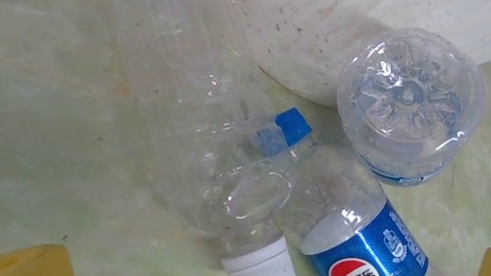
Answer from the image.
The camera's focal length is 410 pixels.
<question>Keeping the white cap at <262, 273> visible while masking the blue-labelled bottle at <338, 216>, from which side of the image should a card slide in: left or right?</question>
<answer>Right</answer>
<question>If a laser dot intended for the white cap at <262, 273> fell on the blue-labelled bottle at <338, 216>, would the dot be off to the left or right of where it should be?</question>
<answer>Right</answer>
